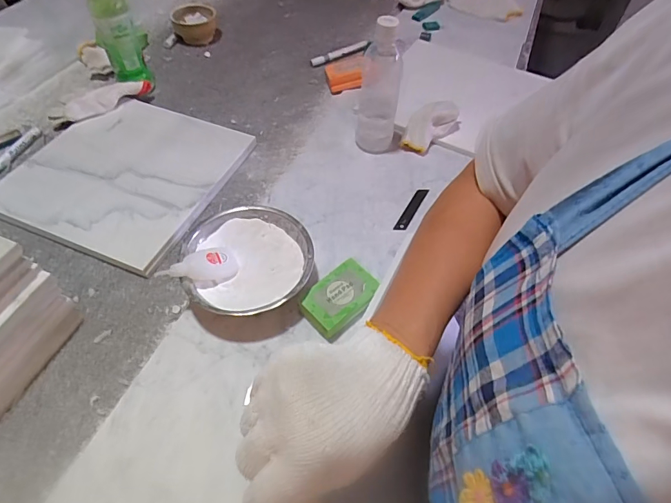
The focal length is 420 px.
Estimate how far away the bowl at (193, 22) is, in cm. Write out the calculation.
Edges: (171, 23), (216, 23)
Real span: about 10.4 cm
Span in pixels = 216 - 171 = 45 px
Distance from the camera = focal length * real span / span in pixels = 420 * 10.4 / 45 = 97.1 cm
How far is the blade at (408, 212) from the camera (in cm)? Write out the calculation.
Edges: (424, 189), (398, 230)
Real span: about 7.6 cm
Span in pixels = sqrt((424 - 398)^2 + (230 - 189)^2) = 49 px
Distance from the camera = focal length * real span / span in pixels = 420 * 7.6 / 49 = 65.1 cm
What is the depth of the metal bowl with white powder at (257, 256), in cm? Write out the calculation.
Edges: (182, 259), (313, 259)
Real span: about 17.1 cm
Span in pixels = 313 - 182 = 131 px
Distance from the camera = focal length * real span / span in pixels = 420 * 17.1 / 131 = 54.8 cm
